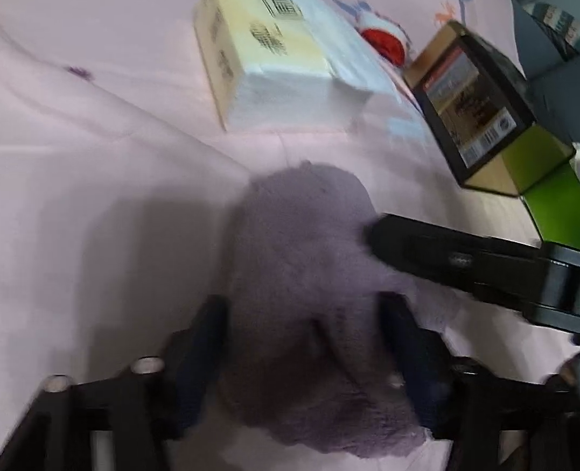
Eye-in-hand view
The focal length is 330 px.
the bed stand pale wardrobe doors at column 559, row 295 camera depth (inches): Not in this picture.
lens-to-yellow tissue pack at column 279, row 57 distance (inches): 6
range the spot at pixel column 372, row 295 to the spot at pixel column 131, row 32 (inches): 9
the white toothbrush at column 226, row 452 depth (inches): Not visible.
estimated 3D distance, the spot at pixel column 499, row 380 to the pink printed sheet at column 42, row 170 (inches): 7
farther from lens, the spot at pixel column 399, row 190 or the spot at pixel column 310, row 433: spot at pixel column 399, row 190
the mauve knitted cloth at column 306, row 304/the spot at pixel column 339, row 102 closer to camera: mauve knitted cloth at column 306, row 304
